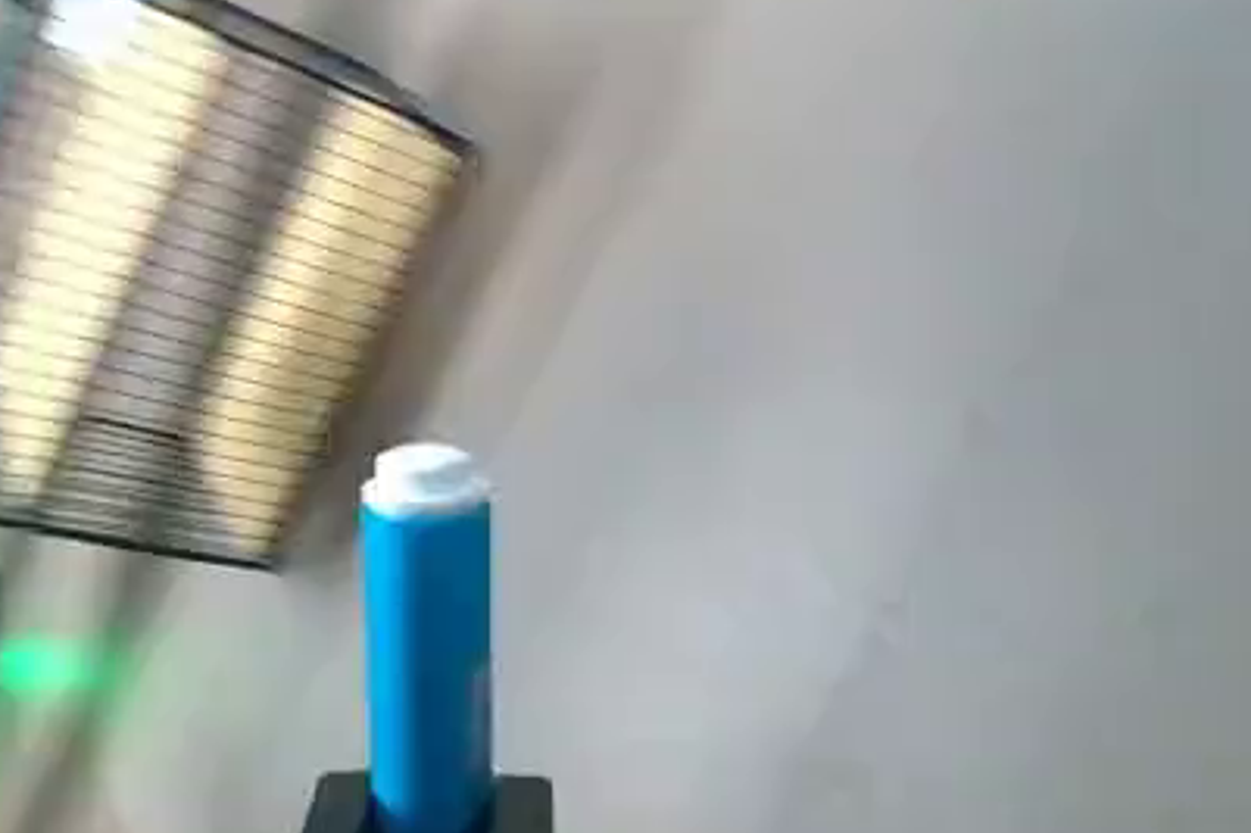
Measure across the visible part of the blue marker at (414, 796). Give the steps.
Actual size ~ 1.3 cm
Edges: (372, 797), (487, 796)
Size in pixels = sqrt((487 - 372)**2 + (797 - 796)**2) = 115 px
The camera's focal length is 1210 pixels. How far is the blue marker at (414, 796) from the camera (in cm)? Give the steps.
Distance from the camera = focal length * actual size / size in pixels = 1210 * 1.3 / 115 = 13.7 cm
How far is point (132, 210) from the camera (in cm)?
65.8
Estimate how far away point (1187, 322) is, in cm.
35.4
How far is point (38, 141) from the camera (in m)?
0.690
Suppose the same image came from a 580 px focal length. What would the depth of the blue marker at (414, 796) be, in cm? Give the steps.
Distance from the camera = focal length * actual size / size in pixels = 580 * 1.3 / 115 = 6.6 cm
